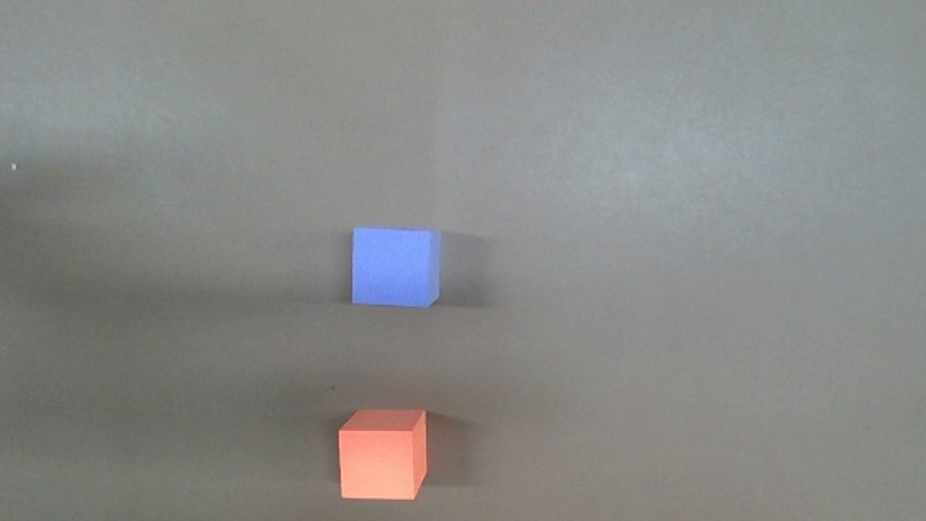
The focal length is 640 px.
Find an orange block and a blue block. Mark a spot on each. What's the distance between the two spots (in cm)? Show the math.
Orange block: pixel (381, 441), depth ≈ 52.5 cm
Blue block: pixel (395, 259), depth ≈ 49.4 cm
Gap across the image ≈ 14.9 cm
Depth gap = 52.5 - 49.4 = 3.1 cm
Straight-line distance = sqrt(gap across the image^2 + depth gap^2) = sqrt(14.9^2 + 3.1^2) = 15.2 cm
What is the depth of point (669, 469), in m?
0.584
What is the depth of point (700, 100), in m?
0.523
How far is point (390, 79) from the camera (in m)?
0.525
